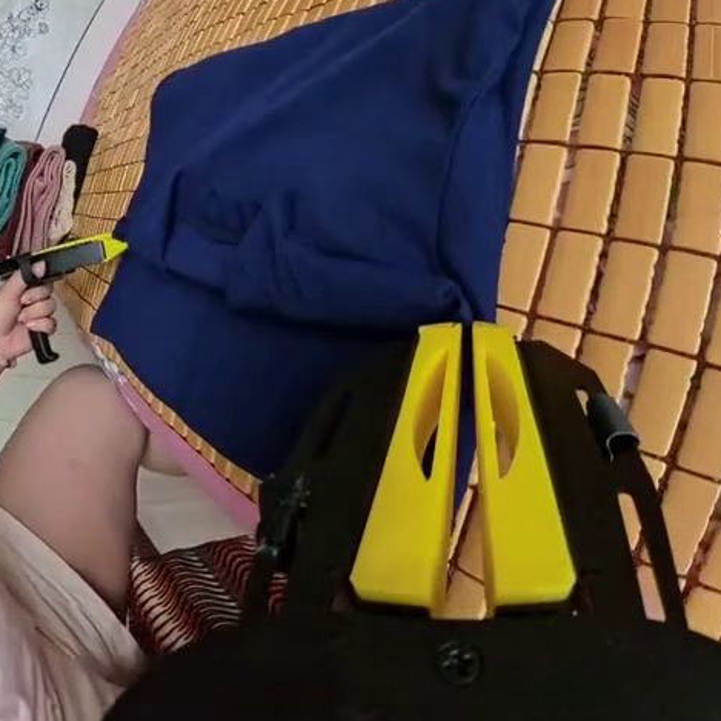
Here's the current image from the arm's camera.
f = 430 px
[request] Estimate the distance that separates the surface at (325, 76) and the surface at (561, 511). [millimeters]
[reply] 231 mm.
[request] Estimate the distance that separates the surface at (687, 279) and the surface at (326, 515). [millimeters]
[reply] 119 mm.
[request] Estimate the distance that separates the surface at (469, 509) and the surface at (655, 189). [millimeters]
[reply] 132 mm.
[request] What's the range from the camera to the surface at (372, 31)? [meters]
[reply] 0.190 m.
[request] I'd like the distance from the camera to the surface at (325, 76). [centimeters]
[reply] 20.3 cm.
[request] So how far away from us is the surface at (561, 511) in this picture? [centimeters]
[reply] 6.5 cm.
